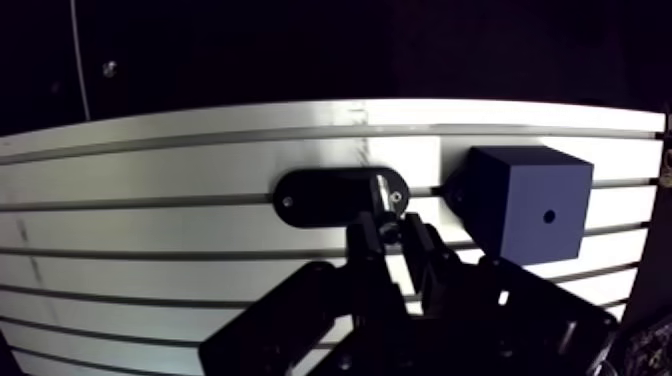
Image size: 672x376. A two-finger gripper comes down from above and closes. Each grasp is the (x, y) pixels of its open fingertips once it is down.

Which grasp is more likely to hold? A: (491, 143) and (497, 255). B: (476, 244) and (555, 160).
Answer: A

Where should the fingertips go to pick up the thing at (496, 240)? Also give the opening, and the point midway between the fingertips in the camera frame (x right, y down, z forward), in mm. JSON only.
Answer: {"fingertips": [[509, 256], [523, 143]], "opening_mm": 90, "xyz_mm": [147, 8, 261]}

